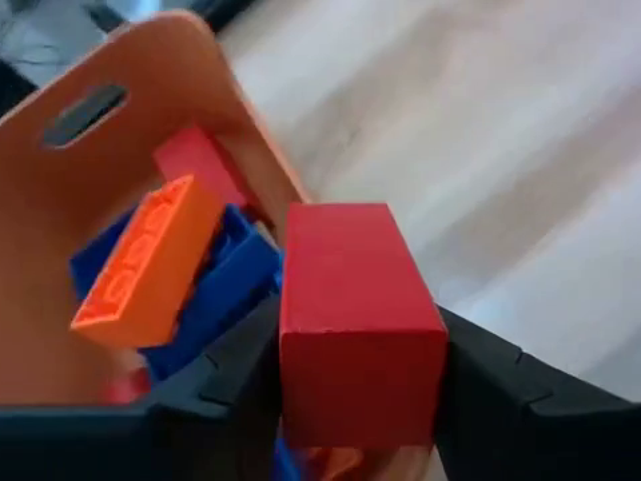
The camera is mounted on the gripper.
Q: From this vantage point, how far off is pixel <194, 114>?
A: 21.2cm.
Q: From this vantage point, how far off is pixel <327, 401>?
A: 8.2cm.
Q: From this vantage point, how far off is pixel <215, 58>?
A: 17.9cm.
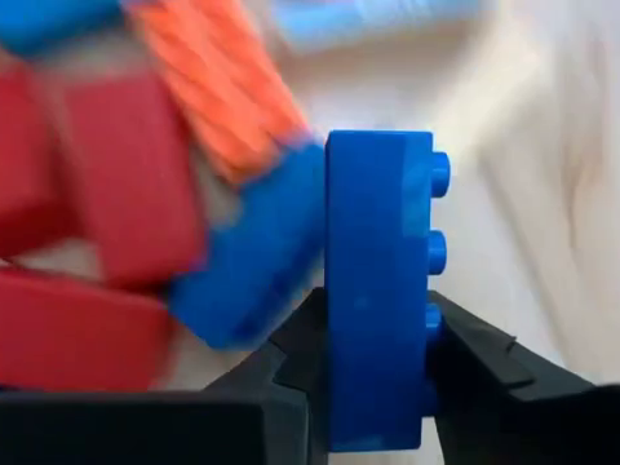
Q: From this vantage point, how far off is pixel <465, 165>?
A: 15.3cm.
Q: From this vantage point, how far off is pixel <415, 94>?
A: 15.2cm.
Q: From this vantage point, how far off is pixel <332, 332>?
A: 8.0cm.
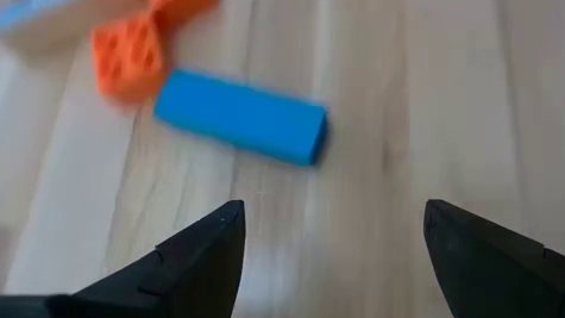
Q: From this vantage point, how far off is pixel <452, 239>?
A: 8.9cm.
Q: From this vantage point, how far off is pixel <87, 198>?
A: 18.2cm.
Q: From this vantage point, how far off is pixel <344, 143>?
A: 17.0cm.
